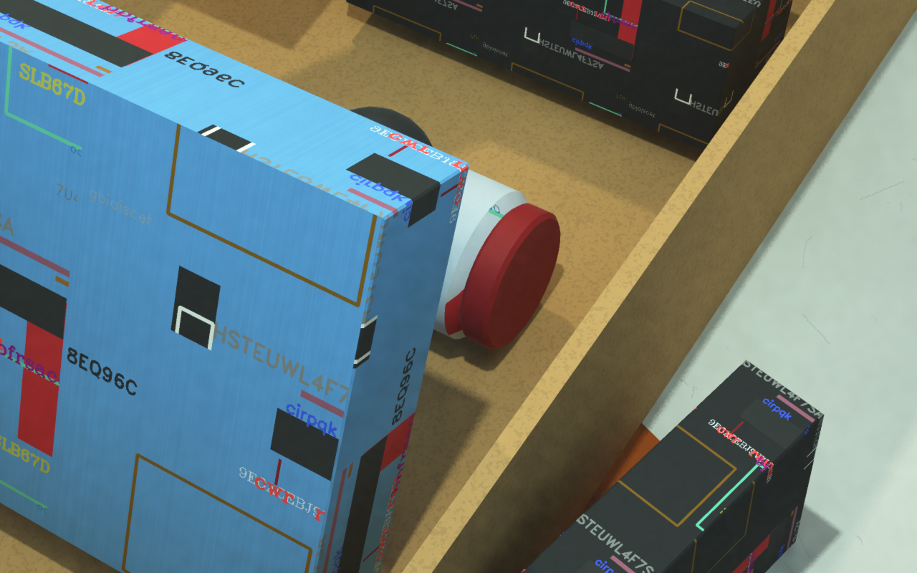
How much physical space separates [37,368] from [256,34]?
305 millimetres

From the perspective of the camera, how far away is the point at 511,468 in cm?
66.6

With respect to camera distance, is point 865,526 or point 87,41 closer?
point 87,41

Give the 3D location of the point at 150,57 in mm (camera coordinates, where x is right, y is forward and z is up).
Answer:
(-115, 679, 86)

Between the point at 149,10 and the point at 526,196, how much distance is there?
244 millimetres

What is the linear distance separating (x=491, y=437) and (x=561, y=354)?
0.13 meters

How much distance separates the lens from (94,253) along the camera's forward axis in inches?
26.90

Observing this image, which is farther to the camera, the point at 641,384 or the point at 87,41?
the point at 641,384

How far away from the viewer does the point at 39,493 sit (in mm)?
751

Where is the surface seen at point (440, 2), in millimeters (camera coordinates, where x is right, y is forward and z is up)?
(-9, 924, 144)

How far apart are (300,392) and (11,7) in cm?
18.8

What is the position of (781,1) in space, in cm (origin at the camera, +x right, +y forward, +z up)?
(15.8, 88.8, 13.9)

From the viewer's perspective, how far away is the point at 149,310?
0.68 meters

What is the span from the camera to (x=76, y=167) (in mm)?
671

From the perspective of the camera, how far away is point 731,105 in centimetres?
88.6

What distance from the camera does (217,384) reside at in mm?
676

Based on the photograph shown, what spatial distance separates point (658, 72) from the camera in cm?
87.5

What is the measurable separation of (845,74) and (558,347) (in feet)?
0.65

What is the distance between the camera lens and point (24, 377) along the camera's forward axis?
72.9cm

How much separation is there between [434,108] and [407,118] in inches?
6.42

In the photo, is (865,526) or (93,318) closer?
(93,318)
